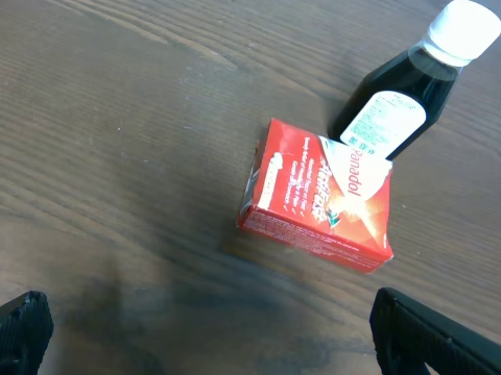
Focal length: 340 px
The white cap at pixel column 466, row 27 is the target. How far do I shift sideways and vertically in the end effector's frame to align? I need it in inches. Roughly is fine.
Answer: 5 in right, 3 in up
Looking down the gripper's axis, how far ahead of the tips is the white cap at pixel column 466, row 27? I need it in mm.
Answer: 123 mm
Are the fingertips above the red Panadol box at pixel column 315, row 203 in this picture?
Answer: no
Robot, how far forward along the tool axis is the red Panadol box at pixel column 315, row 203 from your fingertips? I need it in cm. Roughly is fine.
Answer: 10 cm
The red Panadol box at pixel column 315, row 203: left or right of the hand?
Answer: right
